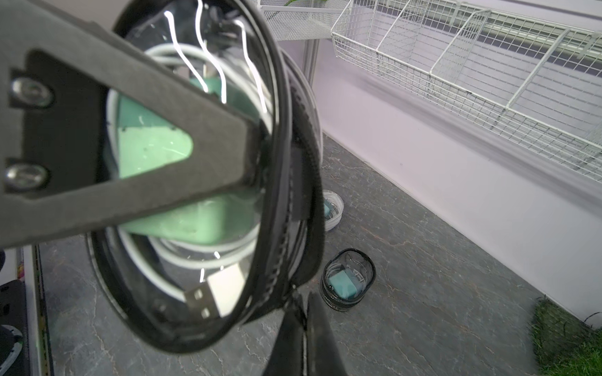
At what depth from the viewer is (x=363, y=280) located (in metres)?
0.426

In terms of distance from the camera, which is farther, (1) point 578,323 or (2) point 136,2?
(1) point 578,323

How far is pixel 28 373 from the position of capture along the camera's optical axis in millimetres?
302

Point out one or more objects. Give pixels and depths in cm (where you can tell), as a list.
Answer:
- coiled white cable (183, 259)
- charger block (154, 150)
- white-rimmed case (333, 208): 52.8 cm

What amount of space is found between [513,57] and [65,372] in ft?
2.651

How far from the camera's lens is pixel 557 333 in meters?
0.427

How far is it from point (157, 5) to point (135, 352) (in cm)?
41.4

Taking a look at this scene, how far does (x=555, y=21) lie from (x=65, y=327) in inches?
32.99

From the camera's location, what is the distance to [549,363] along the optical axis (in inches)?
15.48

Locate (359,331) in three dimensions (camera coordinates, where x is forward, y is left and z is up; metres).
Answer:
(0.391, -0.095, -0.217)

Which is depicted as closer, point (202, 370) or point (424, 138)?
point (202, 370)

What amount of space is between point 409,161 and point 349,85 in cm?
26.8

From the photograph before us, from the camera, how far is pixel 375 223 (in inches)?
21.85

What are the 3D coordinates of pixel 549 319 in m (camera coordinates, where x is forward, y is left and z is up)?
(0.442, -0.458, -0.226)

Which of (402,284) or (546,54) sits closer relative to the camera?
(546,54)

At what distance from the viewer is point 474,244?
21.69 inches

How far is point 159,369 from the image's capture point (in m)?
0.326

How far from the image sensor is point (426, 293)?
454 mm
